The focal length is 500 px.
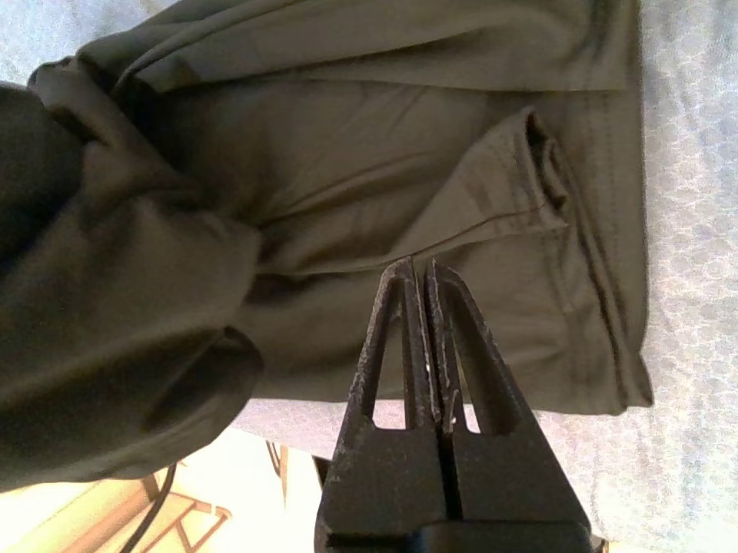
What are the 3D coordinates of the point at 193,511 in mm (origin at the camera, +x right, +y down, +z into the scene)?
(-556, 744, 1569)

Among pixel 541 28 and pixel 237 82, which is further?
pixel 237 82

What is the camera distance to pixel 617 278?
0.655 feet

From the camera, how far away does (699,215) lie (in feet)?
0.610

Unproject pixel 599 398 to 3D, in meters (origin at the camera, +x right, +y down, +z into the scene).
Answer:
(0.102, 0.054, 0.216)

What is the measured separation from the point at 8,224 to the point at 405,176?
155 millimetres

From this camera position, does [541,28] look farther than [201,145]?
No

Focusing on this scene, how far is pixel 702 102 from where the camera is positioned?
0.172 m

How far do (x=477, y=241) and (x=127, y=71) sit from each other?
7.66 inches

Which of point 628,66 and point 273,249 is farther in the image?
point 273,249

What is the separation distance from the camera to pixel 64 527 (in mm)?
1482

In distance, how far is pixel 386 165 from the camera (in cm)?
23.3

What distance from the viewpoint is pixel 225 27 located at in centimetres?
22.5

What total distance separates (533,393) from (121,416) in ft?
0.578

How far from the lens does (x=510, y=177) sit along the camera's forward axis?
0.625ft

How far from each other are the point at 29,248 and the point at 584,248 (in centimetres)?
20.7

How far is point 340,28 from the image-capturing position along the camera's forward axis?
205 millimetres

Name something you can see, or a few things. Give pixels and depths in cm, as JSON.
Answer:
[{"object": "garment", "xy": [346, 192], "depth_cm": 24.6}]
